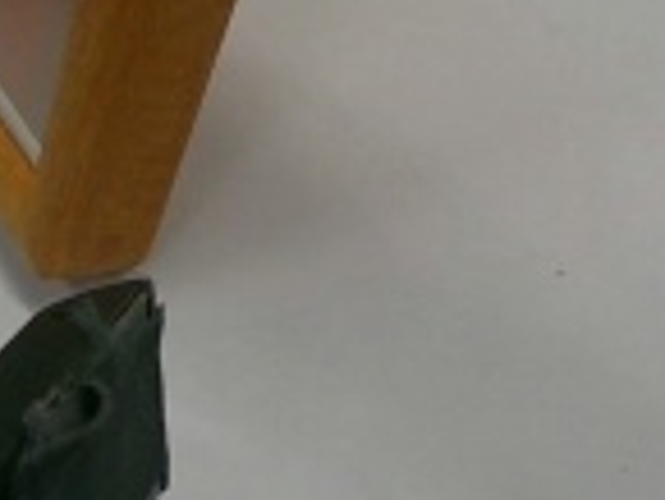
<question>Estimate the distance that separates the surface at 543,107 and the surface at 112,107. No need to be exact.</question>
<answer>10 centimeters.</answer>
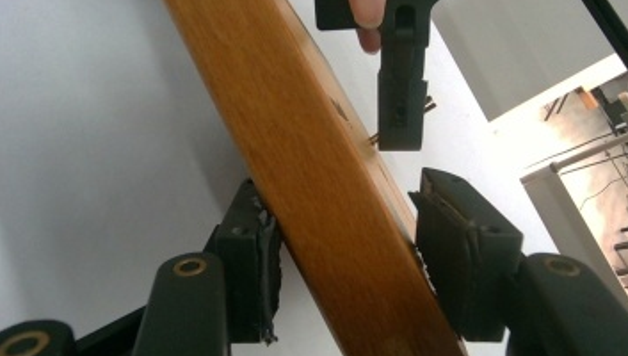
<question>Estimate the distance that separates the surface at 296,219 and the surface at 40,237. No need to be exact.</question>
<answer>9 centimeters.</answer>
